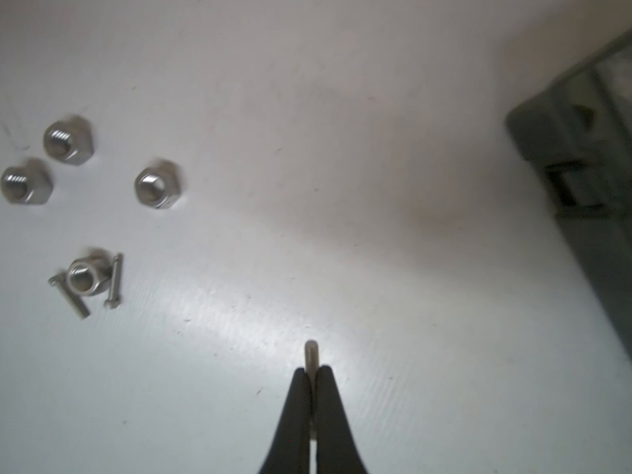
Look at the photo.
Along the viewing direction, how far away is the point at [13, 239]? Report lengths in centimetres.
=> ~19.3 cm.
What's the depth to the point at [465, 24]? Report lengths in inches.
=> ~6.6 in.
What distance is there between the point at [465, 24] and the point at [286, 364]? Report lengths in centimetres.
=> ~24.5 cm.
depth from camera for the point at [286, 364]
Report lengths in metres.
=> ~0.194 m.
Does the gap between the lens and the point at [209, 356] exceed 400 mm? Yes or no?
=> No.
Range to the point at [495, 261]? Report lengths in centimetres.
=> ~18.2 cm.
